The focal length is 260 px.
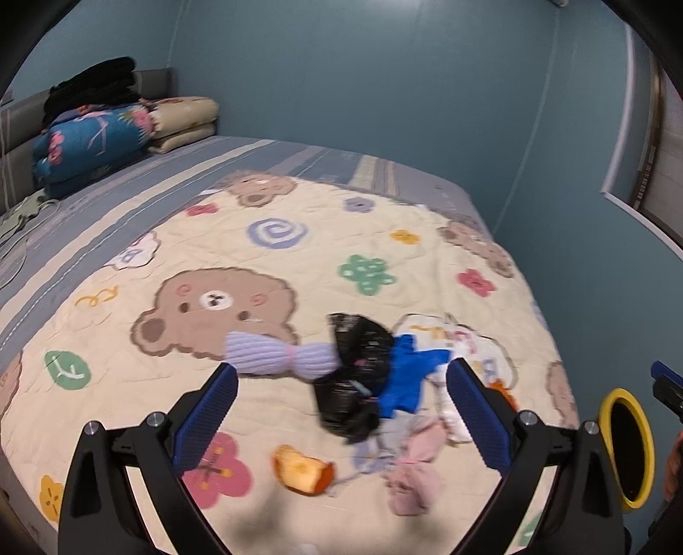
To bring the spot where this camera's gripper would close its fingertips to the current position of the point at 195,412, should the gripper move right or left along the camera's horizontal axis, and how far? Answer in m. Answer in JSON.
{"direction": "left", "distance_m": 0.049}

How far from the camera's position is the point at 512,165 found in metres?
1.25

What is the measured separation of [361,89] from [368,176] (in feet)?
2.36

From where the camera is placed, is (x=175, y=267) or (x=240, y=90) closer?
(x=175, y=267)

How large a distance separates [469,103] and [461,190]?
560 millimetres

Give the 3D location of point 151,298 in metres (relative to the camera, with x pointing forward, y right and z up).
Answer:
(0.310, -0.277, -0.012)

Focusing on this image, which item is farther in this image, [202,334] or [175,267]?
[175,267]

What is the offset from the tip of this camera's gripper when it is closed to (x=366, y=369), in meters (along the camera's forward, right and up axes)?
(0.119, 0.025, -0.044)

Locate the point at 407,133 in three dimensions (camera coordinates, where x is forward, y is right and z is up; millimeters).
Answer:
(1343, 401, 940)

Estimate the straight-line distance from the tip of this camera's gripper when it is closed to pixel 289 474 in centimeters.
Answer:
14.4

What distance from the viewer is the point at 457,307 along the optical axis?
416 millimetres

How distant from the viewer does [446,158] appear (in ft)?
4.51

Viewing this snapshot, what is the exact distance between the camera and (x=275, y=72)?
1.23 metres

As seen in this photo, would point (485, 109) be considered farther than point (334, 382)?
Yes

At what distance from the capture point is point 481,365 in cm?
32.6

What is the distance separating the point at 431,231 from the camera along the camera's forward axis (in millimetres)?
587

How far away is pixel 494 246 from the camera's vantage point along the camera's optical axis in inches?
24.77

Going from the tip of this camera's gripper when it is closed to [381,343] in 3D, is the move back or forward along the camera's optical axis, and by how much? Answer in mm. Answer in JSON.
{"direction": "forward", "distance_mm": 140}

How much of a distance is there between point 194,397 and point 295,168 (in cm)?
108.9

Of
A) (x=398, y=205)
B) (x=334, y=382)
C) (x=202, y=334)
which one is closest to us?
(x=334, y=382)

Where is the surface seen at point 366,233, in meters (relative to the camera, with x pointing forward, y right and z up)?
(0.536, 0.053, 0.118)

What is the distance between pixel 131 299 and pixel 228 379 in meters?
0.33

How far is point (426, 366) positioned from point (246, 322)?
0.24 meters

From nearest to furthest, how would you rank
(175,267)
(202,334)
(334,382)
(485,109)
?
(334,382) → (202,334) → (175,267) → (485,109)

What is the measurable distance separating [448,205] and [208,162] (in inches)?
41.29

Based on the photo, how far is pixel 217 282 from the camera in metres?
0.37

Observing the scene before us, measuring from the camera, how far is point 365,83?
1.20 meters
